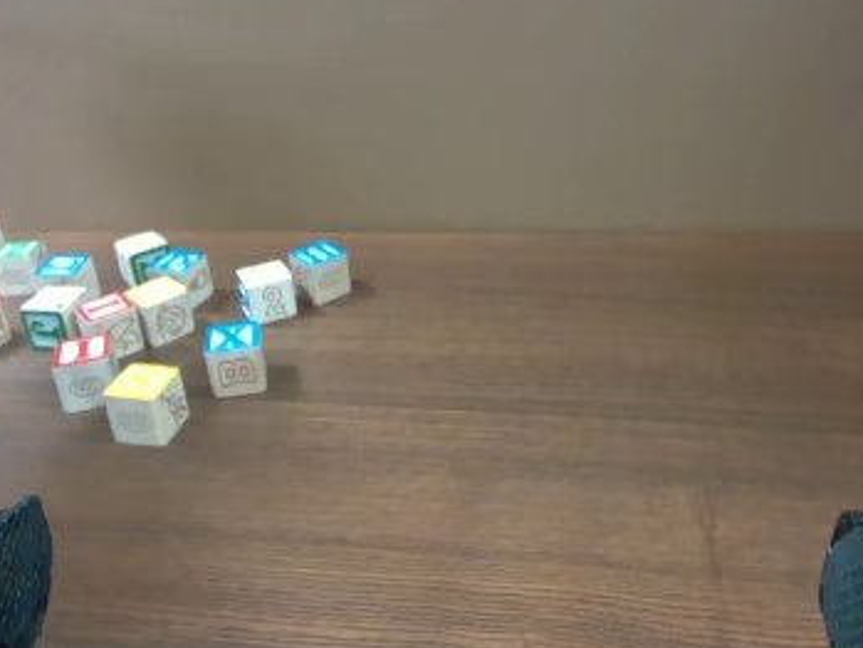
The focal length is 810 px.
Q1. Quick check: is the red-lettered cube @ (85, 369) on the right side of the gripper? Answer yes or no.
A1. No

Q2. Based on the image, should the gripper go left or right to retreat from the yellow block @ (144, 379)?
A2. right

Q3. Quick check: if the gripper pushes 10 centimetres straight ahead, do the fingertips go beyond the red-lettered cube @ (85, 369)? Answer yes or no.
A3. No

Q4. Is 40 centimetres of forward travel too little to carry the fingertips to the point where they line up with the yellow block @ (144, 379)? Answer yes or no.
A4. No

